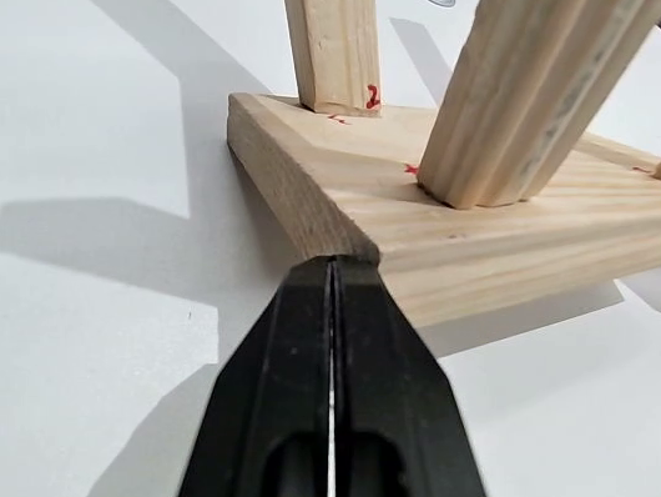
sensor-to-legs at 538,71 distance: 3.9 inches.
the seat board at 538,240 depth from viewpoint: 4.6 inches.
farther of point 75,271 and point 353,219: Point 75,271.
